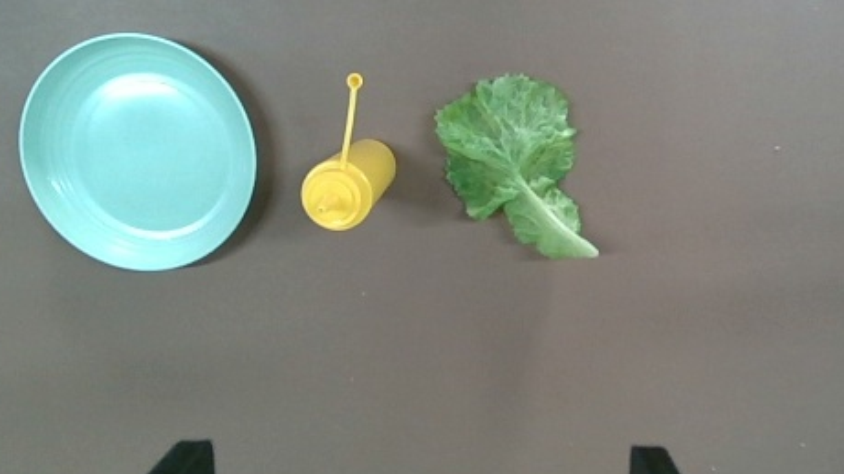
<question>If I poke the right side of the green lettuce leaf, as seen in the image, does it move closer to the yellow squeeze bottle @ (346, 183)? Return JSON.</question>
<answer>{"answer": "yes"}</answer>
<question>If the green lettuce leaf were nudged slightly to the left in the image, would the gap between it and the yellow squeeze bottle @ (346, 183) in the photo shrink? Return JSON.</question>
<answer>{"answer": "yes"}</answer>
